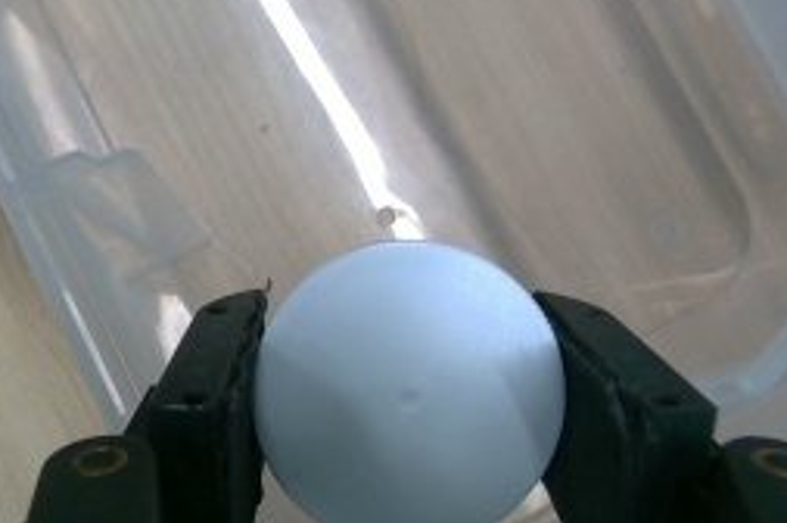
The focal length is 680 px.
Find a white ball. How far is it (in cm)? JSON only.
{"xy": [409, 368], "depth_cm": 8.4}
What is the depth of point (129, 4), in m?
0.221
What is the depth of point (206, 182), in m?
0.217
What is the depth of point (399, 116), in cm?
22.0
